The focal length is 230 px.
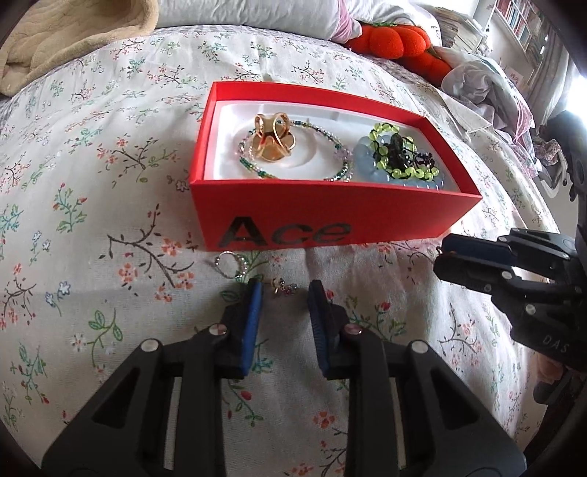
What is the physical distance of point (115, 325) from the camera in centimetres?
8.2

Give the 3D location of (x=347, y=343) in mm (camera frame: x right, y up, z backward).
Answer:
(23, -41, -73)

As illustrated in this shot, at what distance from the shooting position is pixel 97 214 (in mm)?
106

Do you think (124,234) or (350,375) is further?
(124,234)

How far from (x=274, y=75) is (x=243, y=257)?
29.1cm

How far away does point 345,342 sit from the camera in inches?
2.88

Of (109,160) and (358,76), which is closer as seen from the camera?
(109,160)

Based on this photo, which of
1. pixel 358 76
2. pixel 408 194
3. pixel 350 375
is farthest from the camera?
pixel 358 76

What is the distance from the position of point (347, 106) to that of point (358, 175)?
0.222 ft

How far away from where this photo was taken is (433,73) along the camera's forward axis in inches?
20.97

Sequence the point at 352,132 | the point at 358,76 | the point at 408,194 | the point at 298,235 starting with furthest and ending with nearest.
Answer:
the point at 358,76
the point at 352,132
the point at 298,235
the point at 408,194

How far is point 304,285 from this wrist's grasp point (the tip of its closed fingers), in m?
0.02

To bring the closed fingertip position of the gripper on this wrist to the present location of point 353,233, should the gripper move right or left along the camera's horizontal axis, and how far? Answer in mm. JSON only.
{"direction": "right", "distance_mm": 40}

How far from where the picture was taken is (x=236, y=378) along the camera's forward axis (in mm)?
65

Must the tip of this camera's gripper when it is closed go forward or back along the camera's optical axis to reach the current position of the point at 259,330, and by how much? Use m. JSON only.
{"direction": "back", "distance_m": 0.028}

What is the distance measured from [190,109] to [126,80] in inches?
7.70

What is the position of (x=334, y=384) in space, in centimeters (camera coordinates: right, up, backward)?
(2.6, -7.9, -9.4)

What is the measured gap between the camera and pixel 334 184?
0.09m

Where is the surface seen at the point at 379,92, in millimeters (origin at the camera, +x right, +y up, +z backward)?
(178, 257, -335)

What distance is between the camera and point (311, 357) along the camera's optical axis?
100 mm

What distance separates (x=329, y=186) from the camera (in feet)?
0.28

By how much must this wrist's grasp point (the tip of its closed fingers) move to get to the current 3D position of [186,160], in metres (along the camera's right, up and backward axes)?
(-0.067, 0.084, -0.012)

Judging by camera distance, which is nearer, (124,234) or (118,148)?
(124,234)

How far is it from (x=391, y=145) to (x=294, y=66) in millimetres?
276

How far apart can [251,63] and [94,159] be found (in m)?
0.27

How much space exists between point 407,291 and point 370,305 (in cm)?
2.7

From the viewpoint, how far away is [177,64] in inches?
9.44
